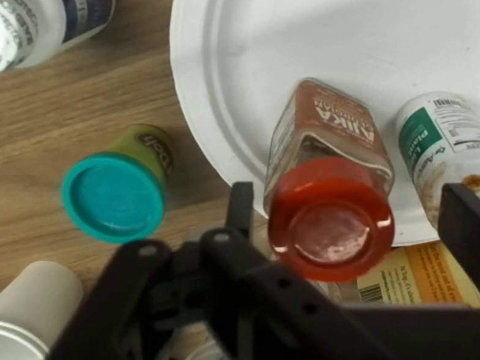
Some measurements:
estimated depth of the red cap (cm): 15
object width the red cap (cm): 4
